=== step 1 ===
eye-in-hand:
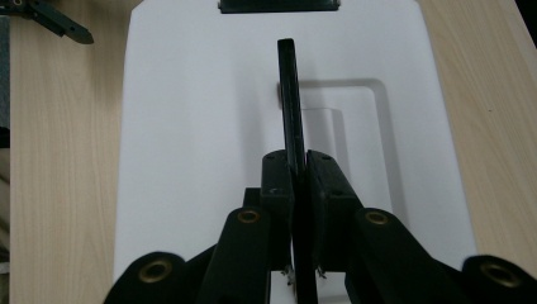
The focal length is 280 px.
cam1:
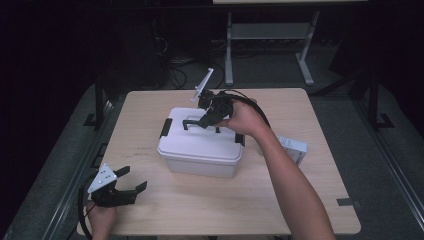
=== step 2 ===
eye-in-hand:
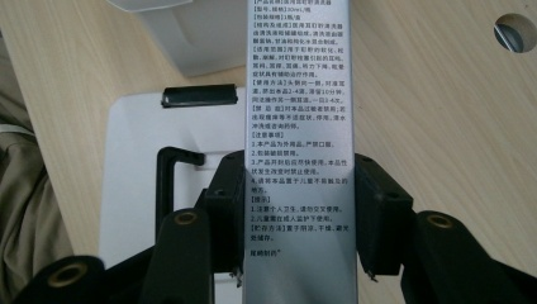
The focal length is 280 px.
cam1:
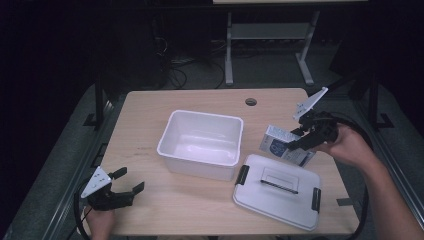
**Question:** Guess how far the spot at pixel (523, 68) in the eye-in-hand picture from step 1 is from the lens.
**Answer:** 0.324 m.

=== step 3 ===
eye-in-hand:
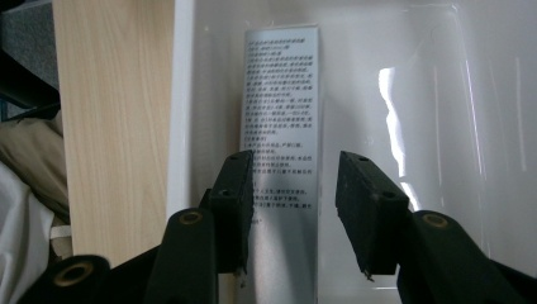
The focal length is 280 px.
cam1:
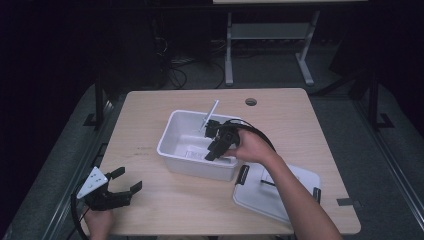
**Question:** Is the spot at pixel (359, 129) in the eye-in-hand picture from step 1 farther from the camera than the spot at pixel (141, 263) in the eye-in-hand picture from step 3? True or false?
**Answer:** True.

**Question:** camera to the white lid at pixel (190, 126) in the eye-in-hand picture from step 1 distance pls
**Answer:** 0.132 m.

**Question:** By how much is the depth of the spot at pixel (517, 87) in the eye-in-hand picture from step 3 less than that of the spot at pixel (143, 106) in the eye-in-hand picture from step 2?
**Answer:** 0.059 m.

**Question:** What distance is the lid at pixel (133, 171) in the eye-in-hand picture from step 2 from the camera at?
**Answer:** 0.243 m.

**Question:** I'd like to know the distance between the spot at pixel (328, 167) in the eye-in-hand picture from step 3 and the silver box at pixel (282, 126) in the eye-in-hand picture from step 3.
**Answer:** 0.096 m.

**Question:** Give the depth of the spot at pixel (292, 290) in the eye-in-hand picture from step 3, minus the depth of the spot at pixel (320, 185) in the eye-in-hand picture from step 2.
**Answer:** 0.026 m.

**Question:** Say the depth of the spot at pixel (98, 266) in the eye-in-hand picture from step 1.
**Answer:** 0.258 m.

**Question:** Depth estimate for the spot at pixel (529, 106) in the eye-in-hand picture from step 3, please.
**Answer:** 0.192 m.

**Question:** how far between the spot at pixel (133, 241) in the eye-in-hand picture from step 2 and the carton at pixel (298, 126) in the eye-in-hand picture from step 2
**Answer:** 0.209 m.

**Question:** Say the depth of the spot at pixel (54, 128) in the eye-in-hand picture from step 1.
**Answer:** 0.285 m.

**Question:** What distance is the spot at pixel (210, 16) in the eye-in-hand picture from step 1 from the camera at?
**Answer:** 0.154 m.

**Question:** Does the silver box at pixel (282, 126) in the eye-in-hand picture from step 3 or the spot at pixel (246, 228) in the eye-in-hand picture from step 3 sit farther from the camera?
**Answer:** The silver box at pixel (282, 126) in the eye-in-hand picture from step 3.

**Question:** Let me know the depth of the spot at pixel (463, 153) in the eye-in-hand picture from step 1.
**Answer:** 0.299 m.

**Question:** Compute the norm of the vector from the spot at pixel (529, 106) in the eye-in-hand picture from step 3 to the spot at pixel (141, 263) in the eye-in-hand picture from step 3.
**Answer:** 0.255 m.

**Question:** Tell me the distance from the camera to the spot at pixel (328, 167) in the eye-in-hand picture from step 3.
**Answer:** 0.207 m.

